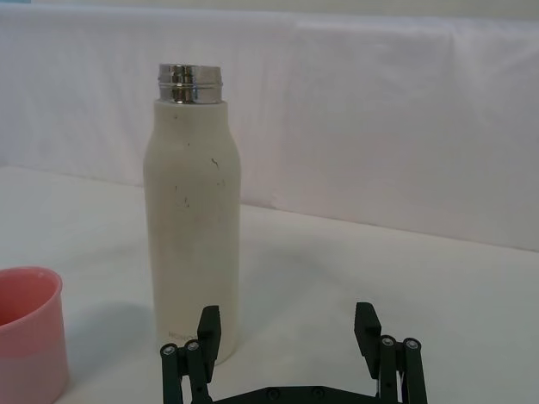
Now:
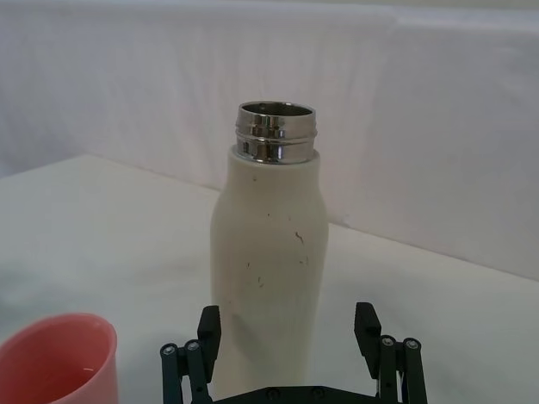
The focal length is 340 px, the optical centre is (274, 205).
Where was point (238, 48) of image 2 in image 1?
[160, 51]
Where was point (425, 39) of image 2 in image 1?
[320, 38]
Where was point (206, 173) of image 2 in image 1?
[138, 173]
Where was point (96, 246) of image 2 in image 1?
[27, 243]
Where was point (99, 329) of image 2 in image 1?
[44, 277]
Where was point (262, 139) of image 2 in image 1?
[179, 85]
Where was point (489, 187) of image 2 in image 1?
[385, 158]
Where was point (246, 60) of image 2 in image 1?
[169, 62]
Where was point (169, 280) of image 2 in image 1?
[108, 262]
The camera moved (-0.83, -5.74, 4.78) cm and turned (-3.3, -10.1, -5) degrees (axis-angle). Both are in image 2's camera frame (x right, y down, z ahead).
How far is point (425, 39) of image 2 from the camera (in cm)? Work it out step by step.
Match in image 1: (320, 38)
Lens distortion: small
Corrected for the turn = (320, 38) rotated by (3.3, 10.1, 5) degrees = (402, 12)
Shift in y = 12 − 39 = -27 px
Pixels from centre = 12 − 205 = -193 px
Depth = (focal length × move down − pixels from centre × move ahead) ÷ shift = (340 × (-5.74) − (-193) × 4.78) ÷ (-27) = (-1951.6 − (-922.54)) ÷ (-27) = -1029.06 ÷ (-27) = 38.1 cm
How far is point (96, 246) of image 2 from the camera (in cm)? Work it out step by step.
Match in image 1: (27, 243)
Lens distortion: small
Corrected for the turn = (27, 243) rotated by (3.3, 10.1, 5) degrees = (108, 203)
Shift in y = 203 − 246 = -43 px
Pixels from centre = 203 − 205 = -2 px
Depth = (focal length × move down − pixels from centre × move ahead) ÷ shift = (340 × (-5.74) − (-2) × 4.78) ÷ (-43) = (-1951.6 − (-9.56)) ÷ (-43) = -1942.04 ÷ (-43) = 45.2 cm
